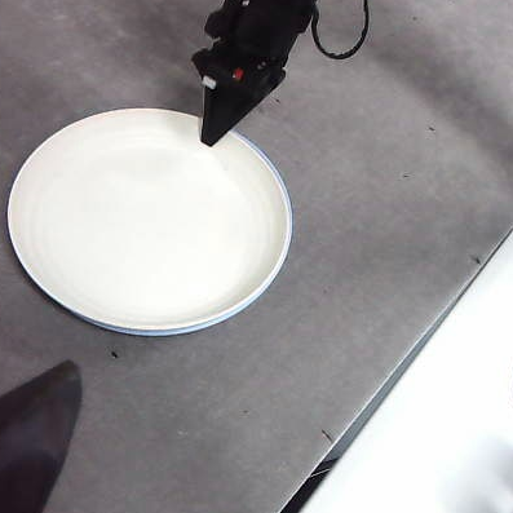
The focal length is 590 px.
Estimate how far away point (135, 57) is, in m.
0.577
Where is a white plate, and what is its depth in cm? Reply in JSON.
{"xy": [142, 220], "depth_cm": 47.3}
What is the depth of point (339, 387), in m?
0.436
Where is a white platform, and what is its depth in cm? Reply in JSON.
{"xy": [486, 414], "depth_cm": 45.0}
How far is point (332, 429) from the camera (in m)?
0.417
